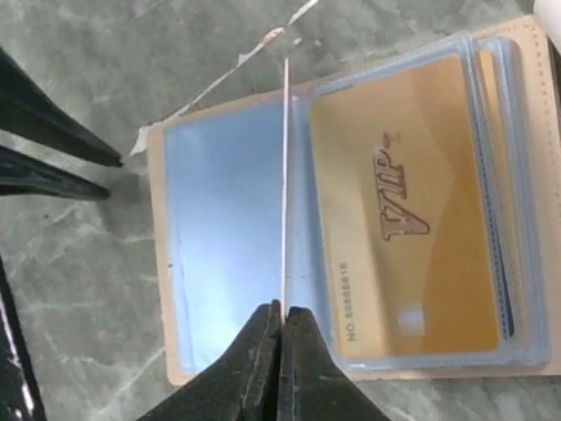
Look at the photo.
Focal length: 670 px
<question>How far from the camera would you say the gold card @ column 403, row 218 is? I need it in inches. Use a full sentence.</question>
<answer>Measured from the camera, the gold card @ column 403, row 218 is 7.9 in away.</answer>
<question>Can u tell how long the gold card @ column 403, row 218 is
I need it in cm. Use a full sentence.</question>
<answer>The true length of the gold card @ column 403, row 218, not its pixel size, is 8.5 cm.</answer>
